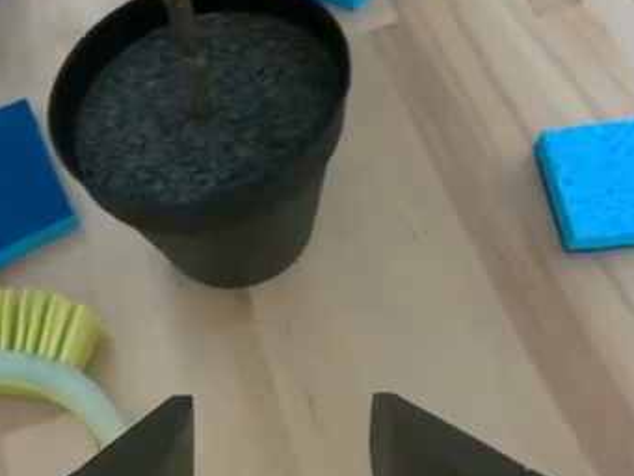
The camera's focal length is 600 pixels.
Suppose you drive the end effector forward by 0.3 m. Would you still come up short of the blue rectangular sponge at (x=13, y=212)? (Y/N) N
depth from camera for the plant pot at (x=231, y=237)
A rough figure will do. 0.24 m
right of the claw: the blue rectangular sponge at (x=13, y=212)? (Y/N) N
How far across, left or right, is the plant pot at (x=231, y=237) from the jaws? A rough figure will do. left by 0.01 m
